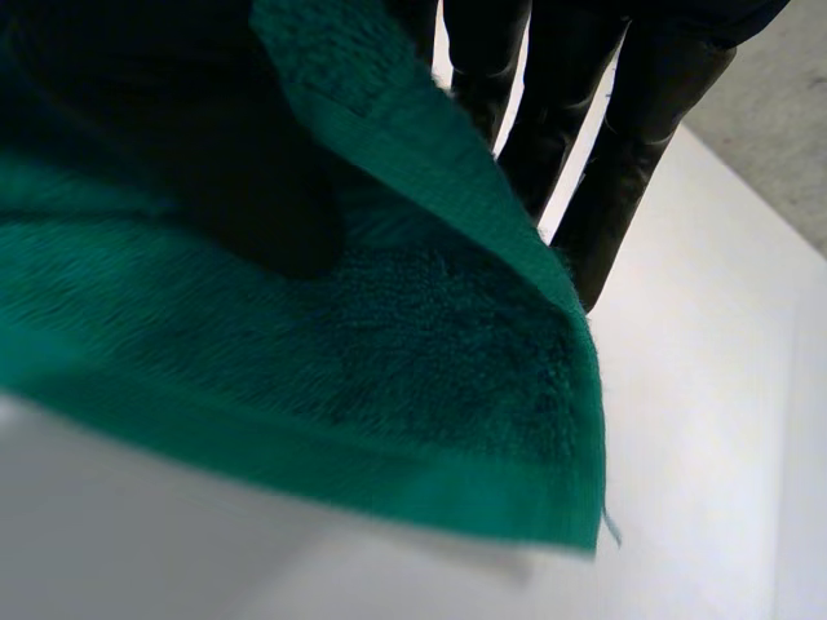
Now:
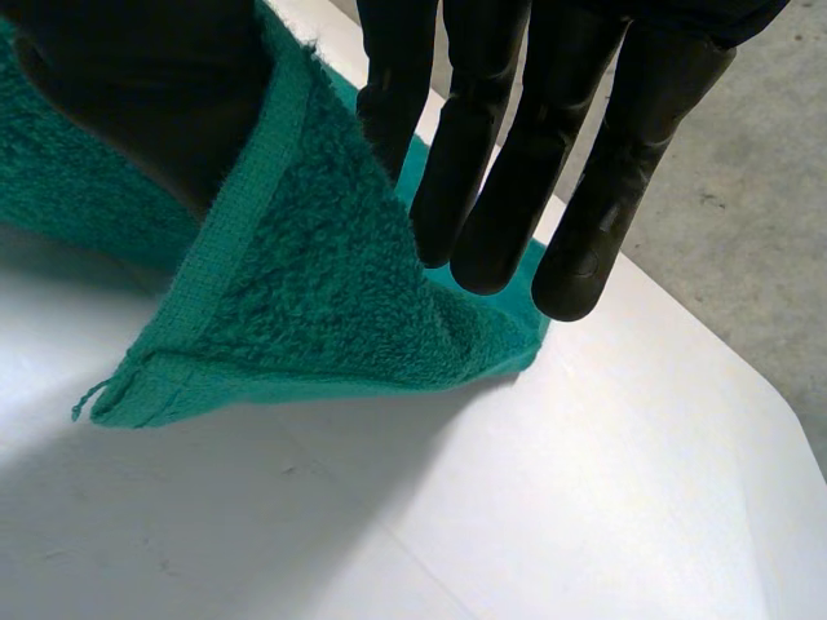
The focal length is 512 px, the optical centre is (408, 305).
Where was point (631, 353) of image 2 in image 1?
[691, 223]
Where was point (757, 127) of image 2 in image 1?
out of view
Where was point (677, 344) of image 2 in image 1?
[754, 234]
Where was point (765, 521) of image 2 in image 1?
[812, 388]
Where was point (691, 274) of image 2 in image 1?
[788, 173]
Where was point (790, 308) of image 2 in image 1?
out of view
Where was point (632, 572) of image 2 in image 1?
[636, 363]
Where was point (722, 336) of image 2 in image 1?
[816, 244]
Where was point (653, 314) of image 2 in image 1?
[731, 204]
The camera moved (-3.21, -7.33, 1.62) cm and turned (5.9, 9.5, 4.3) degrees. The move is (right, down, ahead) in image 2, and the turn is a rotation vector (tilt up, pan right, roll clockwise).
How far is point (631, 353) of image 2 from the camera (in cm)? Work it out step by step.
Match in image 1: (691, 223)
Lens distortion: small
Corrected for the turn = (691, 223) rotated by (-5.9, -9.5, -4.3) degrees = (582, 264)
Parallax in y = 264 − 353 = -89 px
Pixels from centre = 264 − 305 = -41 px
Depth = (focal length × move down − pixels from centre × move ahead) ÷ parallax = (512 × (-7.33) − (-41) × 1.62) ÷ (-89) = (-3752.96 − (-66.42)) ÷ (-89) = -3686.54 ÷ (-89) = 41.4 cm
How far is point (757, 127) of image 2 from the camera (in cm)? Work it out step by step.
Match in image 1: out of view, so can't triangulate
Depth ≈ 52.6 cm
